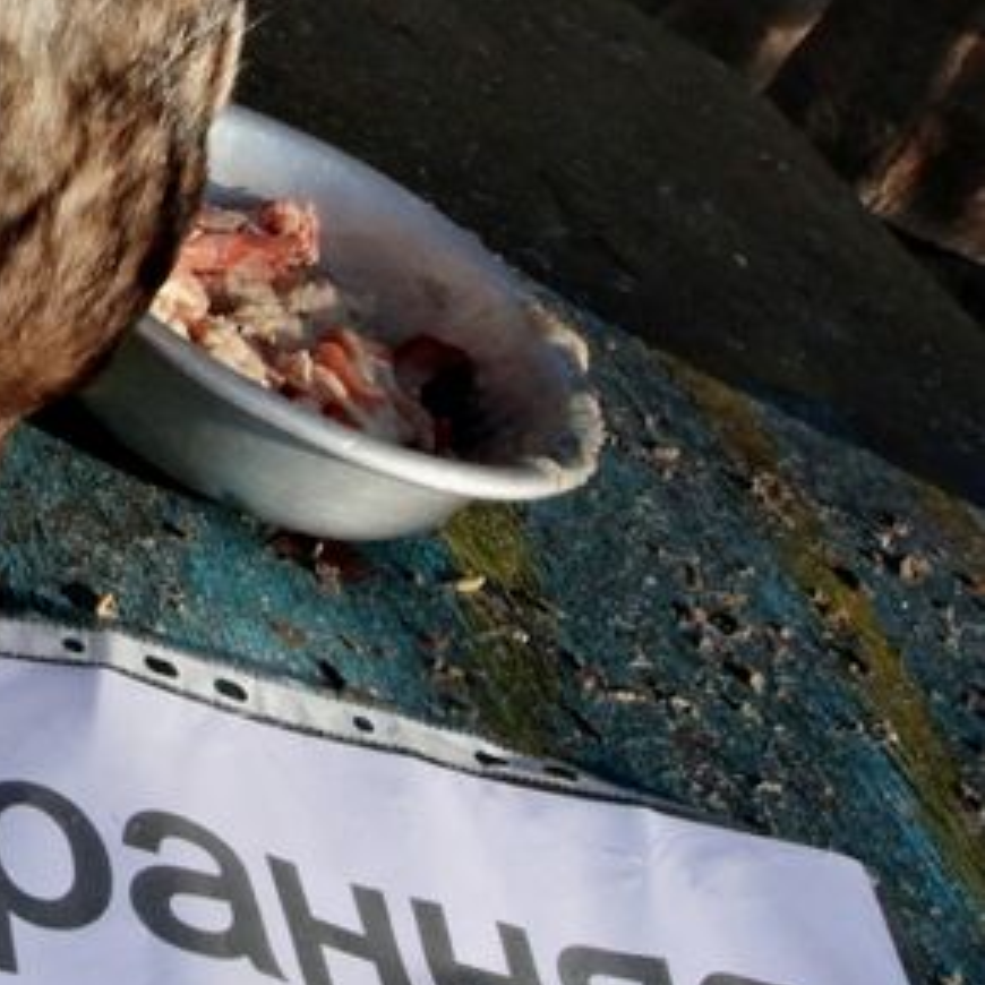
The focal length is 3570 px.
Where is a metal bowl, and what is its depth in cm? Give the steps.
Pixel: (402, 300)
Edges: (130, 334), (592, 395)
Span in pixels = √((592 − 130)² + (395 − 334)²) = 466 px
Real span ≈ 13.8 cm
Distance from the camera = focal length × real span / span in pixels = 3570 × 13.8 / 466 = 105.7 cm
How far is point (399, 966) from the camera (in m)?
0.939
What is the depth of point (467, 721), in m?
1.043
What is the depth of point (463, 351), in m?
1.107
